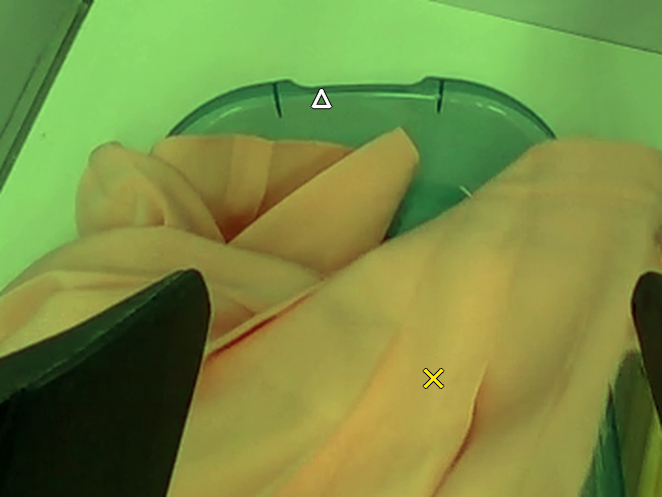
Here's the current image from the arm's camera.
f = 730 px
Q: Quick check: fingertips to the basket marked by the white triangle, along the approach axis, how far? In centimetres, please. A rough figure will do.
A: 27 cm forward.
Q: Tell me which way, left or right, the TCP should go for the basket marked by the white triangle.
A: I'd say left.
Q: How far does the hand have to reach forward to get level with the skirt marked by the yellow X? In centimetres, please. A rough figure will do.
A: That'd be 9 cm.
